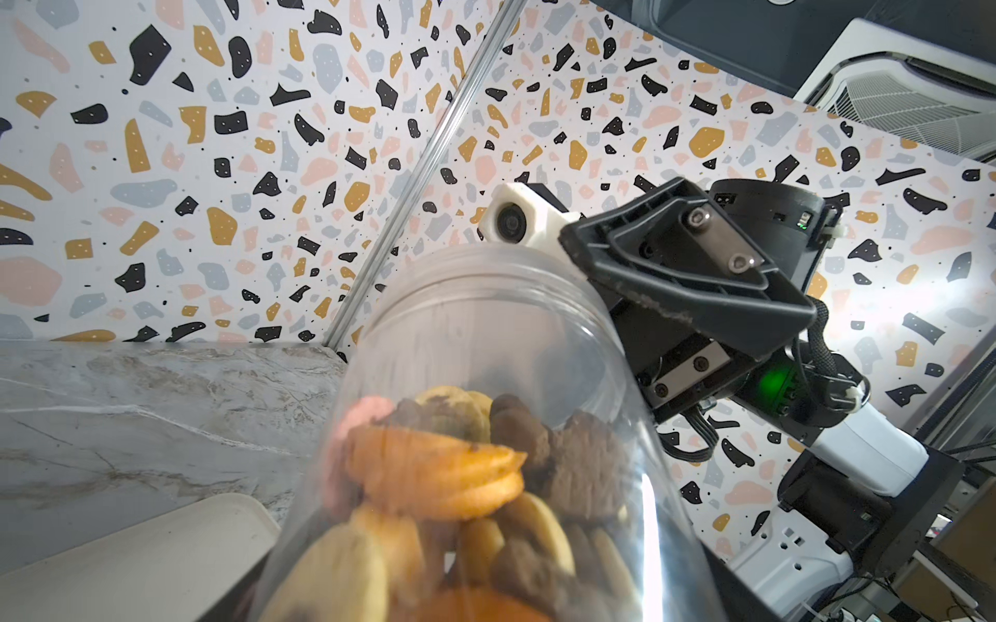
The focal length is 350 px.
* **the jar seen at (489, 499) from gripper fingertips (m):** 0.05
